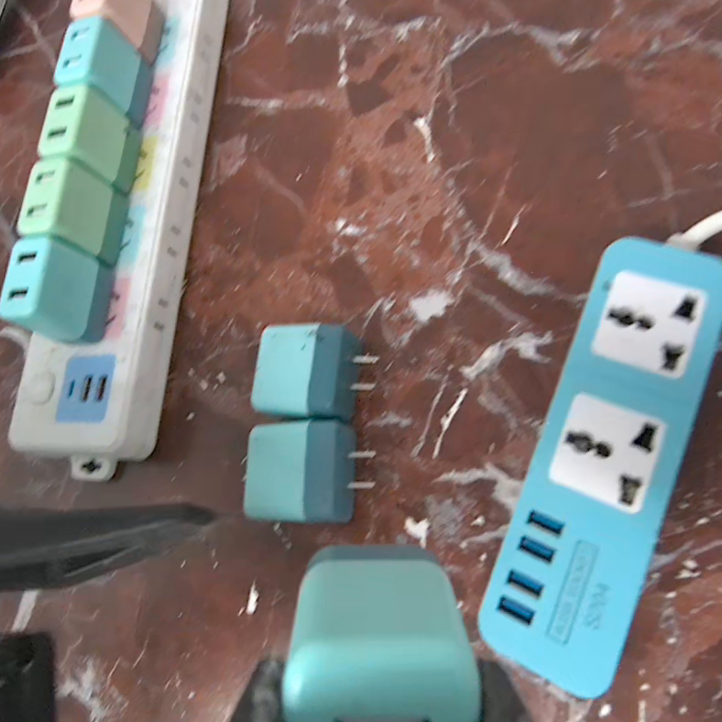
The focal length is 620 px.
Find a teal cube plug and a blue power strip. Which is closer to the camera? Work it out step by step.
Teal cube plug: at (307, 366), depth ≈ 29.1 cm
Blue power strip: at (594, 500), depth ≈ 23.0 cm
Compare the depths: 23.0 < 29.1
Answer: blue power strip
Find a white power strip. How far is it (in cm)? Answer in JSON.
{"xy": [87, 412], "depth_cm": 32.5}
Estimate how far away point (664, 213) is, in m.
0.282
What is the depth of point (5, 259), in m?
0.430
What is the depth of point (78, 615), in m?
0.328
